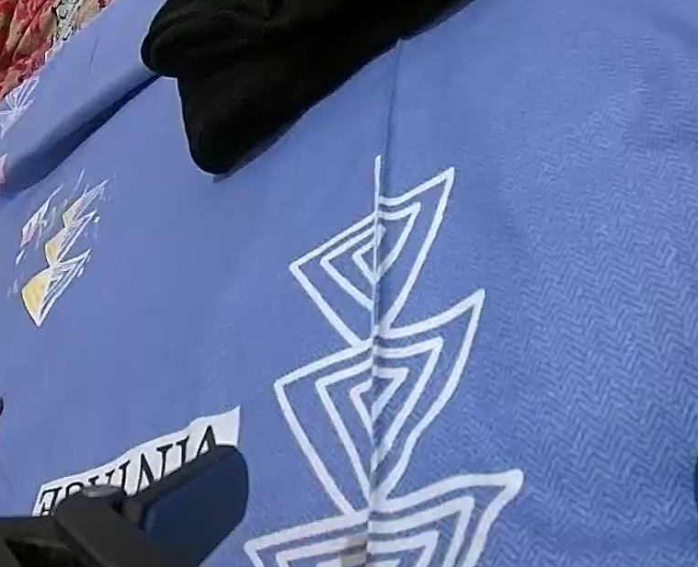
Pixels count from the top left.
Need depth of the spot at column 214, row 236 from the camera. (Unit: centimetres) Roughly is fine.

It's 35 centimeters away.

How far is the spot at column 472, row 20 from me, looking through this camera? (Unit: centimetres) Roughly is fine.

Its depth is about 30 centimeters.

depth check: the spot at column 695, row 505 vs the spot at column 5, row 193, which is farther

It's the spot at column 5, row 193.

